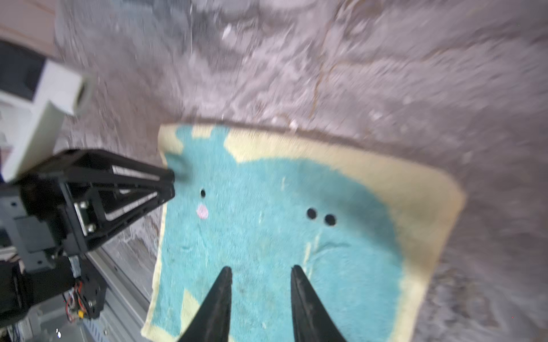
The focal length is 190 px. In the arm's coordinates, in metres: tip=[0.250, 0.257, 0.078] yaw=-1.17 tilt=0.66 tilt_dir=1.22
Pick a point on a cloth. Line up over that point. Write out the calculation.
Cloth: pixel (278, 202)
Spot straight below the gripper: (302, 230)
Offset right in the image ≈ -0.021 m
Offset up in the image ≈ 0.020 m
Image right, in the arm's axes = (cos(yaw), sin(yaw)) = (cos(-1.17), sin(-1.17)) = (0.390, -0.921)
Image up, in the arm's axes = (-sin(yaw), cos(yaw)) = (0.921, 0.390)
Move = offset right · image right + offset up · image up = -0.021 · (0.390, -0.921) + 0.020 · (0.921, 0.390) = (0.010, 0.027) m
Goal = tip + move = (0.250, 0.257) + (0.010, 0.027) = (0.260, 0.284) m
Length of the move = √(0.010² + 0.027²) = 0.029 m
Lined up before the move (within 0.02 m)? 0.029 ≥ 0.02, so no
